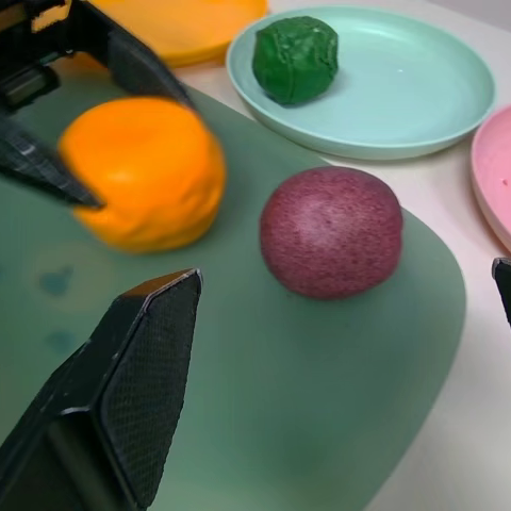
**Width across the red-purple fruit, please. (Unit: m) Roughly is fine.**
That'd be about 0.06 m.

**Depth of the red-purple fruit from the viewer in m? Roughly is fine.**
The camera is 0.17 m from the red-purple fruit.

